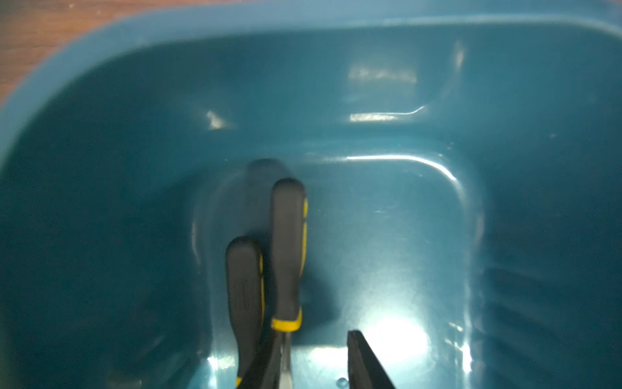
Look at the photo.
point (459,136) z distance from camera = 9.1 cm
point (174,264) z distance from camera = 10.3 cm
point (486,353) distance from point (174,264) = 15.6 cm
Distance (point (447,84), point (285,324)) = 10.8 cm
